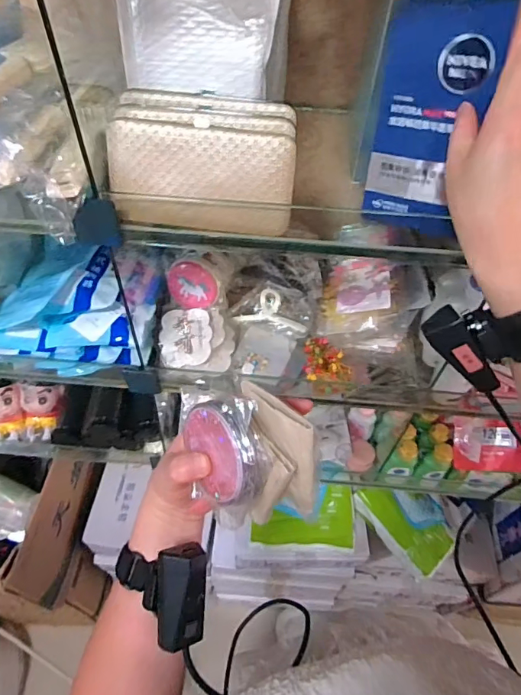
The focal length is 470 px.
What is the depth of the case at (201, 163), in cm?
39.6
